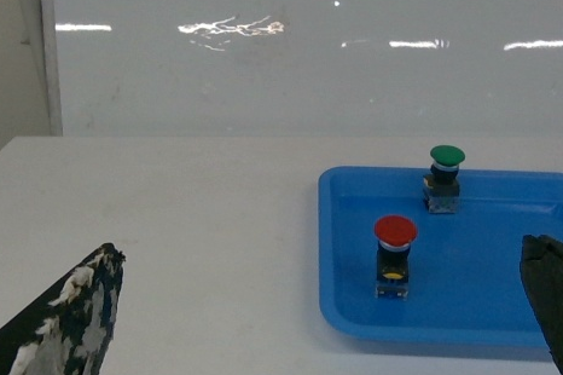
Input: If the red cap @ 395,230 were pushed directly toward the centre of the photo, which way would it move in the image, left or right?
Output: left
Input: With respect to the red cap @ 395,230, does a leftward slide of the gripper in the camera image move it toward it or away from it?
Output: away from it
